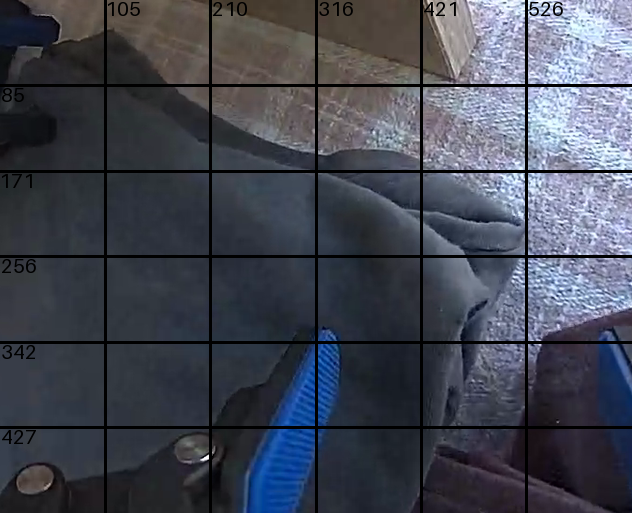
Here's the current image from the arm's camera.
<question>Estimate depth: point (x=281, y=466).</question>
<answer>92 mm.</answer>
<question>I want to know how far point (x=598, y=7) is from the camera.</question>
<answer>199 mm.</answer>
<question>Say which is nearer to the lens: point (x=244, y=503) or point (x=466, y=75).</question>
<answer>Point (x=244, y=503).</answer>
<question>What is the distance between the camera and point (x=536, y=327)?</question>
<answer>200 mm.</answer>
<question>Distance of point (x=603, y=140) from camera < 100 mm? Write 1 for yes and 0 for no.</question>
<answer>0</answer>
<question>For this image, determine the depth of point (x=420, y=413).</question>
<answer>156 mm.</answer>
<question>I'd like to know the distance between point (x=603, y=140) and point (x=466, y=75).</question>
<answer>62 mm.</answer>
